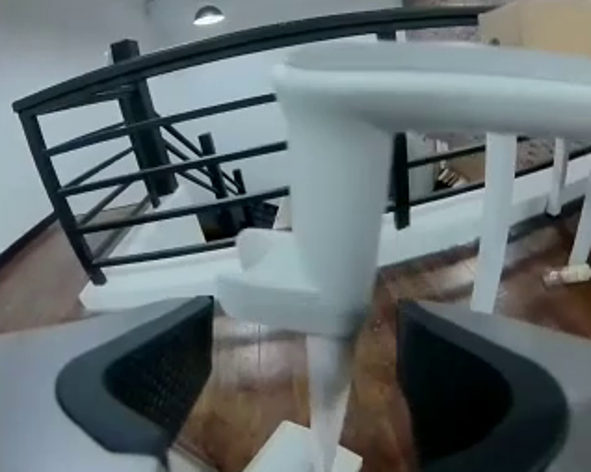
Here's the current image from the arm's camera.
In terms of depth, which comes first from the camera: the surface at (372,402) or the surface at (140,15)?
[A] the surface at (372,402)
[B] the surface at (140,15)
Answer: A
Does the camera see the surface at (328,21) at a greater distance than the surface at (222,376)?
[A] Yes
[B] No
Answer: B
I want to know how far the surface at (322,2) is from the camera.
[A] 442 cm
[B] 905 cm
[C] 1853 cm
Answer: A
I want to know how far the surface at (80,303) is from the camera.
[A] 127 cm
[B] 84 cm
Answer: A
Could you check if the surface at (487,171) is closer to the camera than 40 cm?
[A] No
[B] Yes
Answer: A
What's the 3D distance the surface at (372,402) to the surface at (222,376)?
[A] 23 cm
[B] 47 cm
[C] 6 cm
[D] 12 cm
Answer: B
